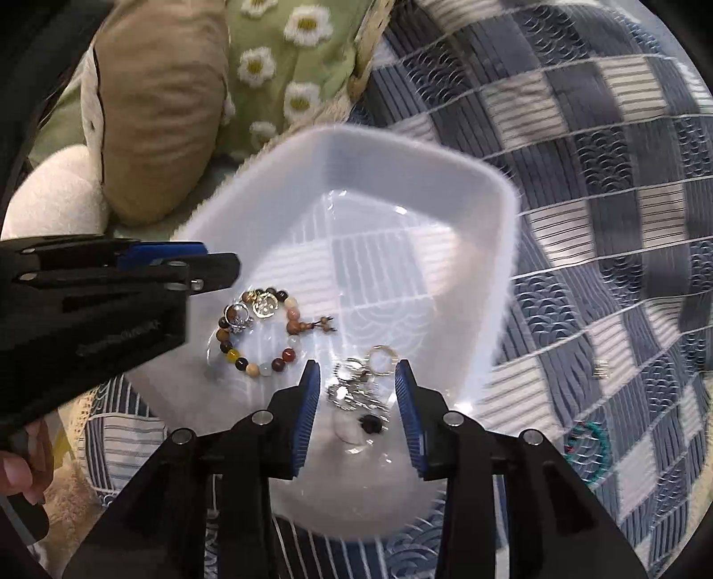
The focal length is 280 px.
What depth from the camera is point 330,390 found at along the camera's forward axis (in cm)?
18.6

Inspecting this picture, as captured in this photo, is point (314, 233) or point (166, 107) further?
point (314, 233)

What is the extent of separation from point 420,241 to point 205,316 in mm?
201

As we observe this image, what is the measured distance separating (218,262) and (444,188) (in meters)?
0.21

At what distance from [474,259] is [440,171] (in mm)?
92

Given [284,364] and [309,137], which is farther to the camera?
[309,137]

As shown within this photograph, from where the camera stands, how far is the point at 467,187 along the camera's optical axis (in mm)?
220

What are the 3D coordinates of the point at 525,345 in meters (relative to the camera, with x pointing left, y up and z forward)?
(-0.143, -0.041, 0.197)

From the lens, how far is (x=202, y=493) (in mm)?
50

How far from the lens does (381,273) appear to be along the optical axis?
234mm

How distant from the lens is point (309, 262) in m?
0.24

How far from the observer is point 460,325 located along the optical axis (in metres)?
0.16

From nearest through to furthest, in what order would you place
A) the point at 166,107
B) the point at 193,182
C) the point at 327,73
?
the point at 166,107 < the point at 327,73 < the point at 193,182

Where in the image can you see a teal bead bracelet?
(586, 450)

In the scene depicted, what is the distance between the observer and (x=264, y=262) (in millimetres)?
239

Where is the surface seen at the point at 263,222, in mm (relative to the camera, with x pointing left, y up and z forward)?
(80, 65, 226)

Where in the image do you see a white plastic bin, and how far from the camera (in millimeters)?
(486, 250), 178 millimeters

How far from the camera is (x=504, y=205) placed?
0.18 meters

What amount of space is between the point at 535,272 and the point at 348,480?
248mm

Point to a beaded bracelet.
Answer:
(263, 339)
